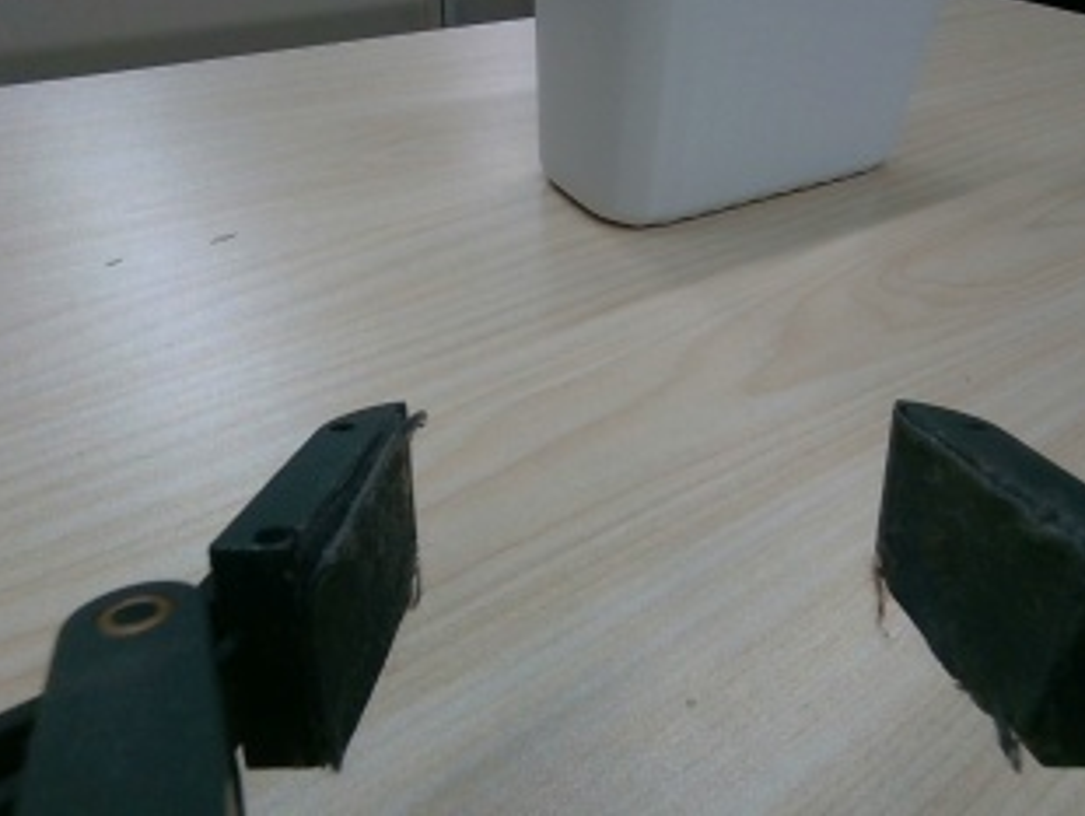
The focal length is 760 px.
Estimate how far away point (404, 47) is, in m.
0.425
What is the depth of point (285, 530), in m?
0.067
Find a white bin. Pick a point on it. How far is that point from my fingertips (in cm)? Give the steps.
Where the fingertips would meet: pixel (652, 446), depth ≈ 11.4 cm
White bin: pixel (726, 82), depth ≈ 23.9 cm
Forward = object depth − fingertip depth = 23.9 − 11.4 = 12.5 cm
Right of the fingertips ≈ 3.4 cm
Down from the fingertips ≈ -10.7 cm
Total distance = √(forward² + right² + down²) = √(12.5² + 3.4² + (-10.7)²) = 16.8 cm
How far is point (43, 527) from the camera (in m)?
0.153
